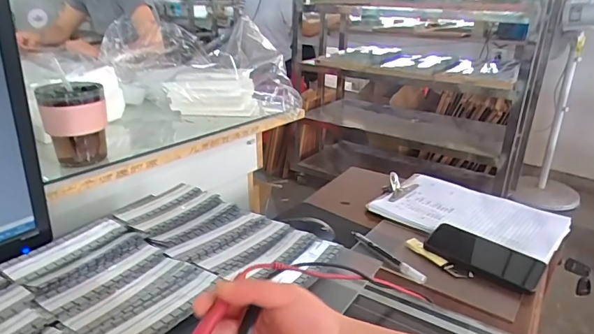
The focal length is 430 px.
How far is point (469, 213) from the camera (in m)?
0.80
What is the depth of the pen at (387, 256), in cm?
66.9
